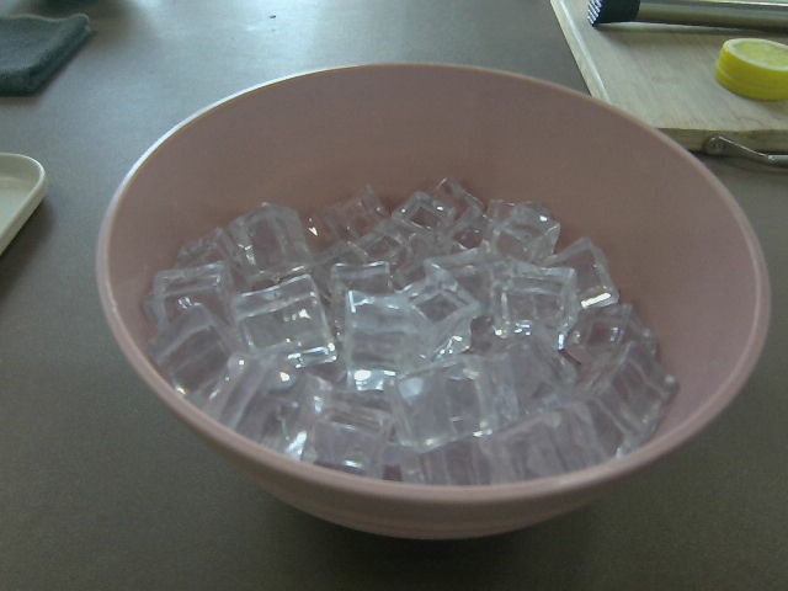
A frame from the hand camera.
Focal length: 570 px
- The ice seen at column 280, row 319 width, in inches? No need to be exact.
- Best guess: 1 in.
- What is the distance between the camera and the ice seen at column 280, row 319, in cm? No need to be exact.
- I'd say 19 cm.
